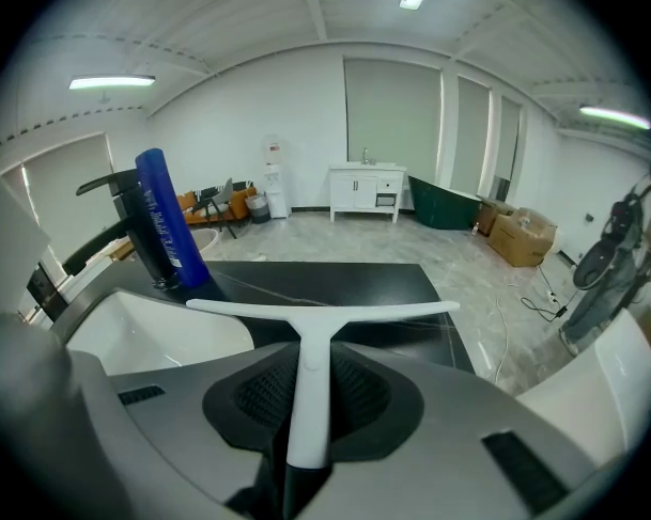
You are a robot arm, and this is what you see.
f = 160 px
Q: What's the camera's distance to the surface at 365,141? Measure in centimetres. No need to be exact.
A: 209 cm
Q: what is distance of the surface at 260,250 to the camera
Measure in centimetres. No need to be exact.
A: 175 cm
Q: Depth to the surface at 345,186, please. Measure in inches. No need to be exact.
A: 80 in
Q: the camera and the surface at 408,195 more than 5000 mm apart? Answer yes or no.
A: No
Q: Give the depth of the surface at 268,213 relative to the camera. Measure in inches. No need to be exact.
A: 96 in
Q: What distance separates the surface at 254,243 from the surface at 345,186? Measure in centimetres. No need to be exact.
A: 138 cm
